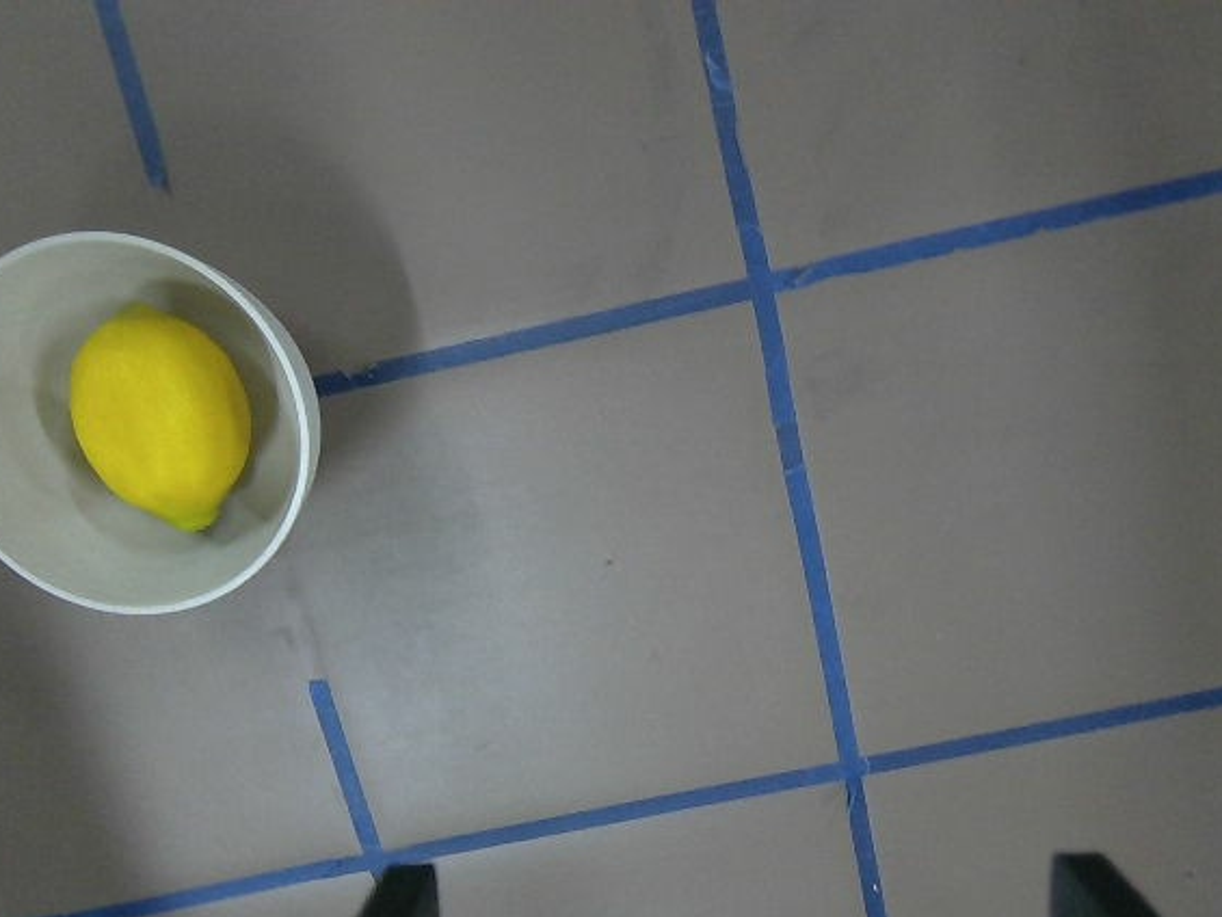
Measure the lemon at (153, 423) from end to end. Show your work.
Physical size ≈ 7.4 cm
Edges: (119, 493), (200, 330)
Apparent size = √((200 - 119)² + (493 - 330)²) = 182 px
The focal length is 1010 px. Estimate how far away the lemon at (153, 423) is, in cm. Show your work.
Depth = focal length × physical size / apparent size = 1010 × 7.4 / 182 = 41.1 cm
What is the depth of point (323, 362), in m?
0.449
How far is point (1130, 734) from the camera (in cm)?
48.6
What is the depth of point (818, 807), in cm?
49.8
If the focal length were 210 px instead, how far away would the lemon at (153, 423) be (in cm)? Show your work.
Depth = focal length × physical size / apparent size = 210 × 7.4 / 182 = 8.5 cm
